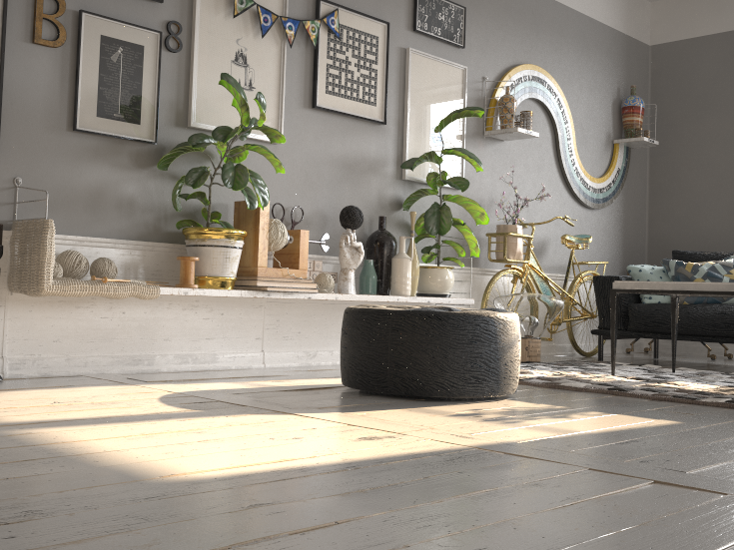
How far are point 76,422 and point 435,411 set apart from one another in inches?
47.0

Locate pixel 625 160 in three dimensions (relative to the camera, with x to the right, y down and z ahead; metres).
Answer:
(2.10, -0.94, 7.26)

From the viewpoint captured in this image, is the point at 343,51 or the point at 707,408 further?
the point at 343,51

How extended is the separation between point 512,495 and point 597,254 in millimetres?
5496

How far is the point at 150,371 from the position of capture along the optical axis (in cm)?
402

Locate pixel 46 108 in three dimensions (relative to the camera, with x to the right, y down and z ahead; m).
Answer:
(-1.35, -0.70, 3.66)

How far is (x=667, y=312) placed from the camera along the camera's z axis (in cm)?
571

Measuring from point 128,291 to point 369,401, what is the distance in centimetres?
113

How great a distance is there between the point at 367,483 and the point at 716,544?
0.67m

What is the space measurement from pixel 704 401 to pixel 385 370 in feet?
4.23

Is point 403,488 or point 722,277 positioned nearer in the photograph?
point 403,488

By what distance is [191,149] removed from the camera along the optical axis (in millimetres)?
4000

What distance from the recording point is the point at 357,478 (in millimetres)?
1869

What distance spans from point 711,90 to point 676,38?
0.57 metres

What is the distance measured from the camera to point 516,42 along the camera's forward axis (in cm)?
619

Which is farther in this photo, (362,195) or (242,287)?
(362,195)

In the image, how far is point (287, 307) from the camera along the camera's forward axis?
4.66 meters

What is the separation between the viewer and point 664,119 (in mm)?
7540

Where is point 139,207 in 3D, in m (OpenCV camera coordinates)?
(-1.04, -0.31, 4.00)

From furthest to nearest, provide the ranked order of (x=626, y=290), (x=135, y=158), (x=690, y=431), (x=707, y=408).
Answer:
1. (x=626, y=290)
2. (x=135, y=158)
3. (x=707, y=408)
4. (x=690, y=431)

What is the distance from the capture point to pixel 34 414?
2.56 m

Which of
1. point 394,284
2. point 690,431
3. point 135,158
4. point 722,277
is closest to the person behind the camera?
point 690,431

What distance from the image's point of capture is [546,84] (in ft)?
21.0
